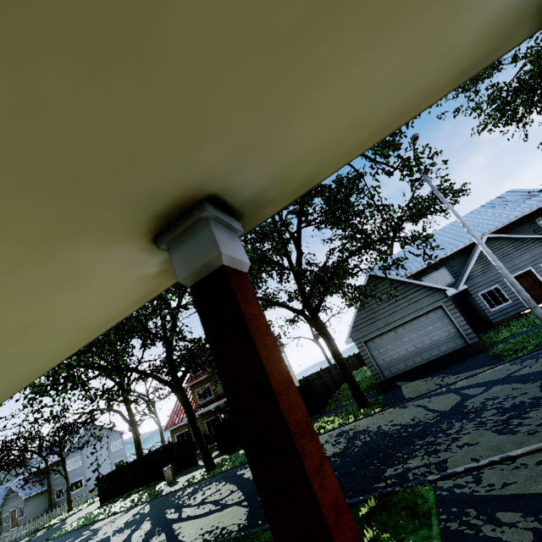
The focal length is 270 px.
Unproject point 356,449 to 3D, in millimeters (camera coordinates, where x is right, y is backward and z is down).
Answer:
(2847, -8977, 5905)

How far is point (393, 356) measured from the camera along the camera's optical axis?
53.7 ft

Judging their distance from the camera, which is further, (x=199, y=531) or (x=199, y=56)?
(x=199, y=531)

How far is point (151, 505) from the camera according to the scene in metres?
15.2

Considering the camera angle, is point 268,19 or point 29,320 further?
point 29,320

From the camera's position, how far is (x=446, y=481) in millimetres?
5219

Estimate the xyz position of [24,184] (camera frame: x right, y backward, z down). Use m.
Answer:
(-0.48, -0.53, -0.17)

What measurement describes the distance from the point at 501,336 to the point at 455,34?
1859 centimetres

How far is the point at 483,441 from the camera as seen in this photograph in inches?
235

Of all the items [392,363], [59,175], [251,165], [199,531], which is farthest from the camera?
[392,363]

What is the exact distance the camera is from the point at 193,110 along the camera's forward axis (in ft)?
1.78

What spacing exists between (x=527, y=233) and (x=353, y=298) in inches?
761

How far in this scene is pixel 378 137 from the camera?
0.86 meters

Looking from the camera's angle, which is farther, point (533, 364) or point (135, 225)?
point (533, 364)

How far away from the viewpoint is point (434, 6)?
56cm

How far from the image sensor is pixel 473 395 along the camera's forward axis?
8820mm

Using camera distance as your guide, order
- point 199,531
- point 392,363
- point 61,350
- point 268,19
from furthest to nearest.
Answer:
point 392,363 > point 199,531 > point 61,350 > point 268,19

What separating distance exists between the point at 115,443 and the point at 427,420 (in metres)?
57.1

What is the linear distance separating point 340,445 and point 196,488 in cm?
905

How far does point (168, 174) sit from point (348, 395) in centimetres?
2075

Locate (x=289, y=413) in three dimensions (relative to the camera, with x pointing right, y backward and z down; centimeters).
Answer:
(4, -62, 33)

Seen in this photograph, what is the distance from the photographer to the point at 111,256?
823 mm

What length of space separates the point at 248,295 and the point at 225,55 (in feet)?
1.77
